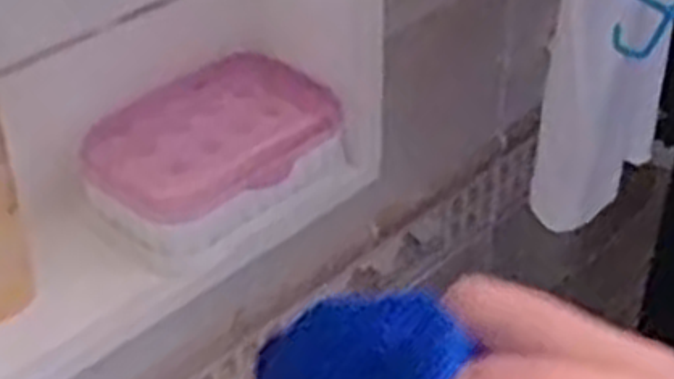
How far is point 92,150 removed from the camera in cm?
59.3

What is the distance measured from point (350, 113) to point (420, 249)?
1.086ft

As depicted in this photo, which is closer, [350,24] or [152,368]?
[350,24]

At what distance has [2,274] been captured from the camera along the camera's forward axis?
55.9 centimetres

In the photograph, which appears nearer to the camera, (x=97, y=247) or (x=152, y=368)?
(x=97, y=247)

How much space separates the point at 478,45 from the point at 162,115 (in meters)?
0.36

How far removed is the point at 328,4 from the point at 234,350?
0.29 meters

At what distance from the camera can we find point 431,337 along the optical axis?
0.879 feet

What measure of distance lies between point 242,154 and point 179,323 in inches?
9.05

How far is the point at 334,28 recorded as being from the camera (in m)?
0.62

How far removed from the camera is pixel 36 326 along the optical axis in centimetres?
58.1

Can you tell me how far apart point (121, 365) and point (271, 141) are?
235mm

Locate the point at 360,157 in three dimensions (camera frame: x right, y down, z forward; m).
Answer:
(0.013, -0.017, 0.644)

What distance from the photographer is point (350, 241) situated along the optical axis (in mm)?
882

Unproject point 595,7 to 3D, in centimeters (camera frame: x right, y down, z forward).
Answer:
(13.2, -9.3, 60.8)

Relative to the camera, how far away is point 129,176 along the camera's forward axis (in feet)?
1.92

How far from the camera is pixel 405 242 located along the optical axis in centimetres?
93.7

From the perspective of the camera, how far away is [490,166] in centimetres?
98.2

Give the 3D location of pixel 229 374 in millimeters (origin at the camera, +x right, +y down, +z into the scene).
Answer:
(-70, 123, 820)

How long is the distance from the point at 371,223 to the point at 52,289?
1.142 feet
